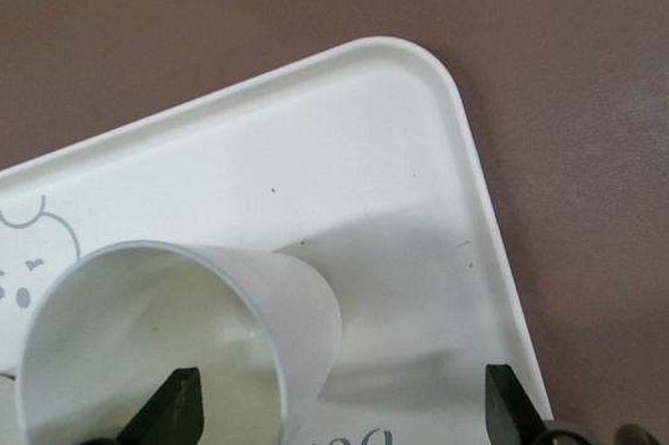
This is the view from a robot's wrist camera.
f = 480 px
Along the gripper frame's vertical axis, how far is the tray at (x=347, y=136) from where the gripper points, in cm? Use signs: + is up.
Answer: 8.1
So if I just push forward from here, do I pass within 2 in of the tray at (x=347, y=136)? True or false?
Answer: False.
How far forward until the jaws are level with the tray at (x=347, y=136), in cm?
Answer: 4.2
